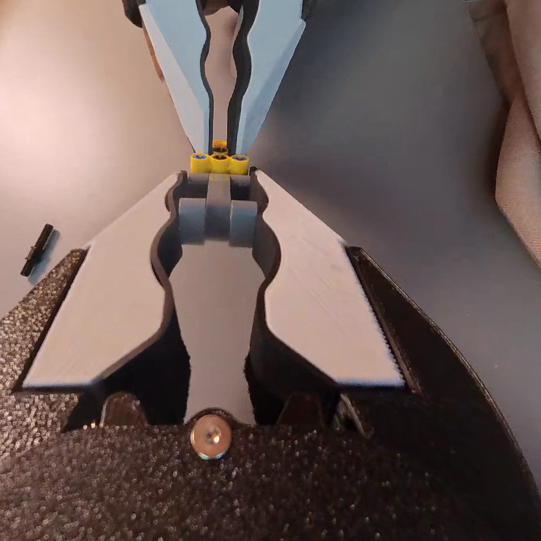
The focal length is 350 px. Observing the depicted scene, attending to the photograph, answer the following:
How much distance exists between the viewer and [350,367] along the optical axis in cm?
7.3

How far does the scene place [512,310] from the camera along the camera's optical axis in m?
0.180

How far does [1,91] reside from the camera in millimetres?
210

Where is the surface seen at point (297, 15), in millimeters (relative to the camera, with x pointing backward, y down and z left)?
(-124, -100, -11)

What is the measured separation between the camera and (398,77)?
0.688 feet

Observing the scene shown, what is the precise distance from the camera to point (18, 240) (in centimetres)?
18.6

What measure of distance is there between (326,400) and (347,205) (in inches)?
5.44

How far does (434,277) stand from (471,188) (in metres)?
0.054

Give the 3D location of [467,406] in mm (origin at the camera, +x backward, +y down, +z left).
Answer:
(-70, 22, -33)

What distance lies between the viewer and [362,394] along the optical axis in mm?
69

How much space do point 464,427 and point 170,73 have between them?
134mm

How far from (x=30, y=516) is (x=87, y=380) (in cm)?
2.1

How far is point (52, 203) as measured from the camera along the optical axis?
191 mm

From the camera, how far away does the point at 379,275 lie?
93 millimetres

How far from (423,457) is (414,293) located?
0.128 metres

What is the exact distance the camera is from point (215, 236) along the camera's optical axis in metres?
0.115

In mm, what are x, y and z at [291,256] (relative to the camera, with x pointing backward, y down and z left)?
(-95, -5, -5)
